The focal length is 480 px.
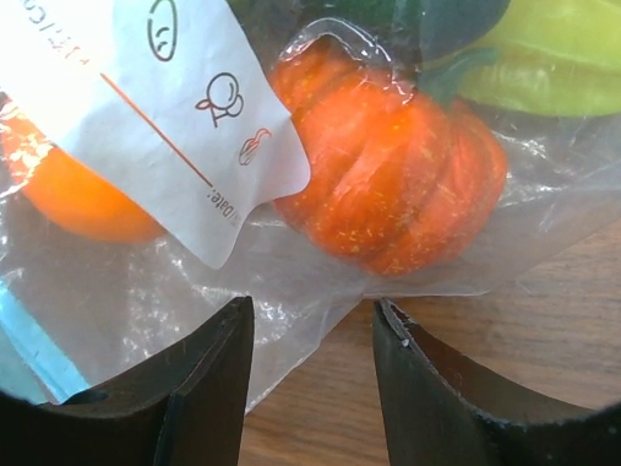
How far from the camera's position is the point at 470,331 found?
7.60 inches

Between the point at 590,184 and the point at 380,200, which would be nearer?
the point at 380,200

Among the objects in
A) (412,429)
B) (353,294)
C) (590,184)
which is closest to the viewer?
(412,429)

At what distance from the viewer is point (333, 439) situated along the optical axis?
21.5 centimetres

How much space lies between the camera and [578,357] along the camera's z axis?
0.602ft

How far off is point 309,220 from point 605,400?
14.6 centimetres

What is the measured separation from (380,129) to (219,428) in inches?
3.00

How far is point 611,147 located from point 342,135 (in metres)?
0.11

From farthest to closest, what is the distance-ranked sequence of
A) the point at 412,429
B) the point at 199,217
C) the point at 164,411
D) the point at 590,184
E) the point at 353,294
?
the point at 353,294
the point at 590,184
the point at 199,217
the point at 412,429
the point at 164,411

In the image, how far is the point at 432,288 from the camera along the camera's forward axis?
0.638 ft

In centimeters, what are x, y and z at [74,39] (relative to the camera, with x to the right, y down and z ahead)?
(-4.1, -3.4, 8.5)

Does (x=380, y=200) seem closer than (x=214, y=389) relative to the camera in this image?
No

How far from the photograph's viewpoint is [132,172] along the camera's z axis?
96 mm

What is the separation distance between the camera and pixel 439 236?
0.411ft

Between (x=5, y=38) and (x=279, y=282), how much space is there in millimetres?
136

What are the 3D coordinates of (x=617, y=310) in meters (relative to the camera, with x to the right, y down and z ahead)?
(0.116, 0.029, 0.178)

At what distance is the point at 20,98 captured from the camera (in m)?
0.09

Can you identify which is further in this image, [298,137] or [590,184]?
[590,184]

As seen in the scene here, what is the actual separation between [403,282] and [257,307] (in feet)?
0.21

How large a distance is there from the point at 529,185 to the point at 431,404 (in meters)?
0.13

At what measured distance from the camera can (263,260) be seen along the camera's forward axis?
19.8 cm

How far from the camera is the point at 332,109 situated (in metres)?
0.12

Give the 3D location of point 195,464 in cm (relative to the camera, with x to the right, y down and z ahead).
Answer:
(-1.9, 3.9, 7.9)
